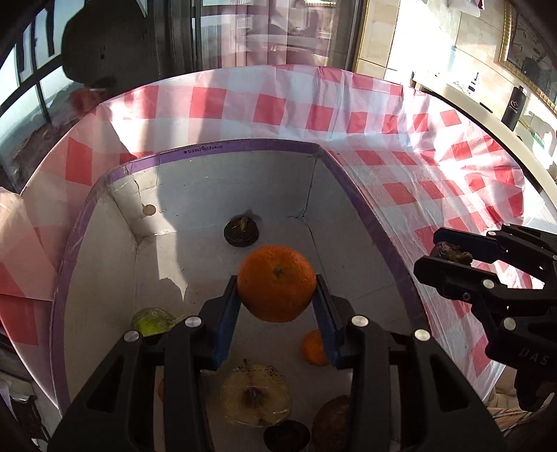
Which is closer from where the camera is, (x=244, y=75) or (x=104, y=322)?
(x=104, y=322)

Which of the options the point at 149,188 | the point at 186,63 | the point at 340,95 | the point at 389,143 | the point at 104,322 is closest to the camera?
the point at 104,322

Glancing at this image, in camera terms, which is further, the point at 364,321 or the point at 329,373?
the point at 329,373

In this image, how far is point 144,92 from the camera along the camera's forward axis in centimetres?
23.3

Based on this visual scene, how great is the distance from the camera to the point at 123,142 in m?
0.25

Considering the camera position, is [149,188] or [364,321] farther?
[149,188]

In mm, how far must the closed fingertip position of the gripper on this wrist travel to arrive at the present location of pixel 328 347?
59

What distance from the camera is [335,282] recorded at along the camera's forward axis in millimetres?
231

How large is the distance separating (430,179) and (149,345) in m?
0.56

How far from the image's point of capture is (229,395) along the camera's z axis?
0.14 metres

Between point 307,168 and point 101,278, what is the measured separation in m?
0.25

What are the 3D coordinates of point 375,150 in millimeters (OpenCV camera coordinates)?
(230, -186, 445)

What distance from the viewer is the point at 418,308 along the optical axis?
0.375ft

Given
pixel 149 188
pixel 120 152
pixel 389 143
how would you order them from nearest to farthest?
pixel 149 188, pixel 120 152, pixel 389 143

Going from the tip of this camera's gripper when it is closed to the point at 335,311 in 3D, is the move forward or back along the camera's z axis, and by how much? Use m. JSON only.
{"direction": "back", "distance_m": 0.045}

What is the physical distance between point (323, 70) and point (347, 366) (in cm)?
43.4

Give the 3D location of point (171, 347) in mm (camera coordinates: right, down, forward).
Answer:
(-38, 42, 61)

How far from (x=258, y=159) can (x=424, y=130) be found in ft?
1.75

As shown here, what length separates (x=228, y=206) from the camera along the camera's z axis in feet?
0.86

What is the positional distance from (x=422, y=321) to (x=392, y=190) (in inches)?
12.13

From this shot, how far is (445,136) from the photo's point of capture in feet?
1.39

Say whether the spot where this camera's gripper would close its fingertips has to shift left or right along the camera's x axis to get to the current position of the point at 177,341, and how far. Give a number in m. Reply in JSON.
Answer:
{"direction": "left", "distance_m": 0.036}

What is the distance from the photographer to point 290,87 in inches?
12.76

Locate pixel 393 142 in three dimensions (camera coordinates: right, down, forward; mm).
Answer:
(304, -227, 470)

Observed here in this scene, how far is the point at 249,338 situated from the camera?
0.20 metres

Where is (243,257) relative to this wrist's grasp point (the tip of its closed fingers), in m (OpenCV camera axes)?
(-0.041, -0.001, 0.126)

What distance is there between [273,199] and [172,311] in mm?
181
